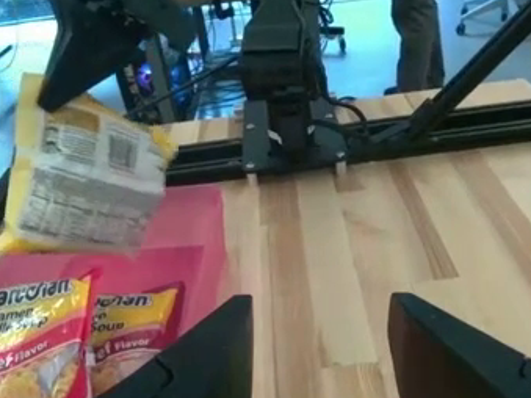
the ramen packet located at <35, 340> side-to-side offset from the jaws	Left 17.4 cm.
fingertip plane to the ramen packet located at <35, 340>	19.1 cm.
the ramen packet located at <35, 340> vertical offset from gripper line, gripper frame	Down 12.8 cm.
